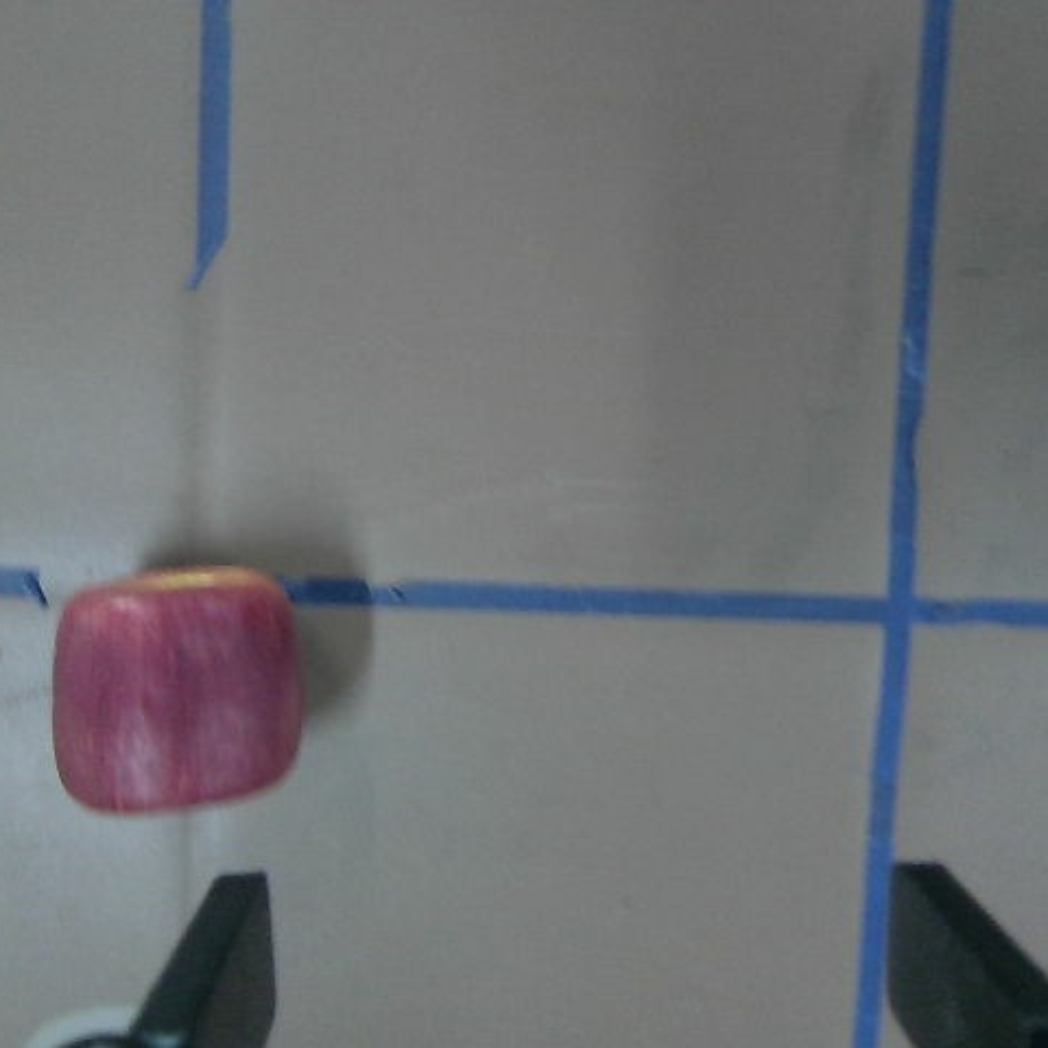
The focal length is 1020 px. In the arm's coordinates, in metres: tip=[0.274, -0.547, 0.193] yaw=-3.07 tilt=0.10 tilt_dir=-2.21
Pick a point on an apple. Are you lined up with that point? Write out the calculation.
Apple: at (175, 671)
Where the gripper would land: (497, 669)
Offset right in the image ≈ -0.096 m
Offset up in the image ≈ 0.012 m
Image right, in the arm's axes = (cos(yaw), sin(yaw)) = (cos(-3.07), sin(-3.07)) = (-0.997, -0.072)
Image up, in the arm's axes = (-sin(yaw), cos(yaw)) = (0.072, -0.997)
Move = offset right * image right + offset up * image up = -0.096 * (-0.997, -0.072) + 0.012 * (0.072, -0.997) = (0.097, -0.005) m
Target = tip + move = (0.274, -0.547) + (0.097, -0.005) = (0.371, -0.552) m
Length of the move = sqrt(0.097^2 + (-0.005)^2) = 0.097 m
Lined up (within 0.02 m)? 0.097 >= 0.02, so no
